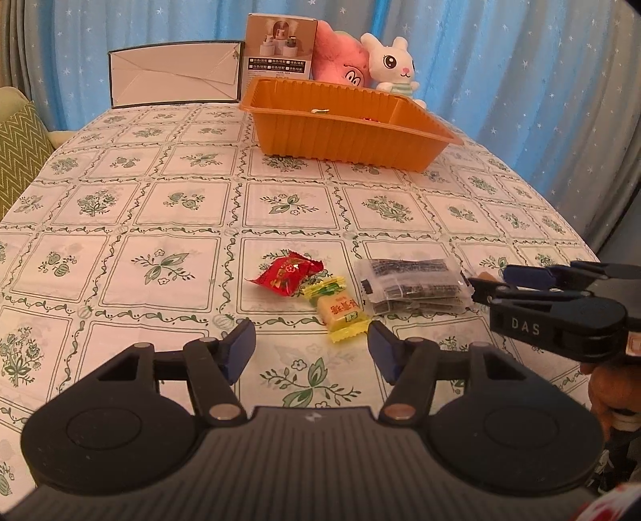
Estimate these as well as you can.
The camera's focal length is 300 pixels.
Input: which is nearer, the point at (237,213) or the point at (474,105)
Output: point at (237,213)
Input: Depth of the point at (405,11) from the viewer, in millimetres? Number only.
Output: 567
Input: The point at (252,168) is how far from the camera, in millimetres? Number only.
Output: 328
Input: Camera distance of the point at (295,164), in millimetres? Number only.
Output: 348
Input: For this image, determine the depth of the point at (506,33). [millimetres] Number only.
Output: 579
